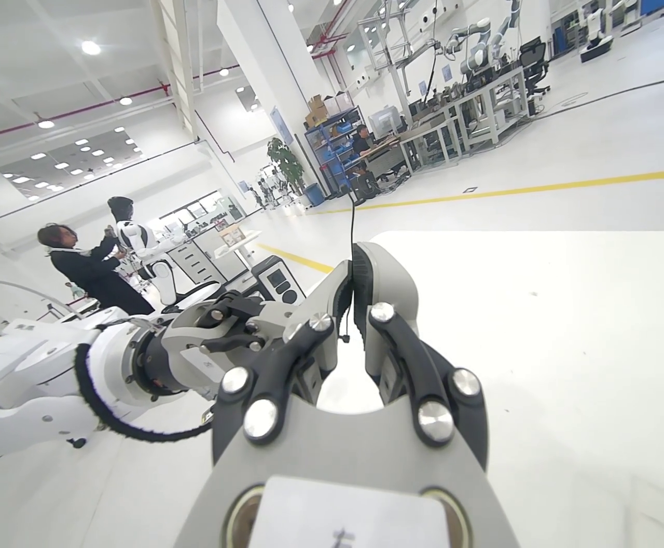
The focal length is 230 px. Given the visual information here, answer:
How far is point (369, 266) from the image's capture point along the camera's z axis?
0.102 metres

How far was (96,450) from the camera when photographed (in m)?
1.655

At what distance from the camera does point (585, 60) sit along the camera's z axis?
447.4 cm

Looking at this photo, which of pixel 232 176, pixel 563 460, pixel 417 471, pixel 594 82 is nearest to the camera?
pixel 417 471

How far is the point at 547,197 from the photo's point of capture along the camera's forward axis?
5.847 feet

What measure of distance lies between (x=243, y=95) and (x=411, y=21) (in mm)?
4404

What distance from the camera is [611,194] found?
4.939 ft

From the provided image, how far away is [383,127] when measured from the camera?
4073 millimetres

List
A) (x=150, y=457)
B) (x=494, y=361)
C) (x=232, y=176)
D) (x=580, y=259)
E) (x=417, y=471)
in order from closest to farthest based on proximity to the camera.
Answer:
(x=417, y=471) → (x=494, y=361) → (x=580, y=259) → (x=150, y=457) → (x=232, y=176)

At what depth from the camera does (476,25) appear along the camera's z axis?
10.034 ft

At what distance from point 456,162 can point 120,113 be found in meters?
7.505

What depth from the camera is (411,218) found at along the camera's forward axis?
8.534ft

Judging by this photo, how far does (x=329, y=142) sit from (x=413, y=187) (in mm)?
2007

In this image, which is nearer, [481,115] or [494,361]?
[494,361]

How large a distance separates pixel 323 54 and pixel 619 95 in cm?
603.7

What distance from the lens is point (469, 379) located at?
0.220 feet

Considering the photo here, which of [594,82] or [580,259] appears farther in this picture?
[594,82]

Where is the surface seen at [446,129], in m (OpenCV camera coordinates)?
(1.537, -2.065, 3.750)

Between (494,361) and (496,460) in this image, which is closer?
(496,460)

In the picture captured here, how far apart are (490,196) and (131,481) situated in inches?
128.49

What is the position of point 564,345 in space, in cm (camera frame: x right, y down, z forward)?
(25.0, 10.5, 27.2)

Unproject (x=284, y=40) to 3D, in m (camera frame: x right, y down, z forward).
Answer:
(-1.191, -3.787, 4.054)

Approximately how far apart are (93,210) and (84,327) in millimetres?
7551
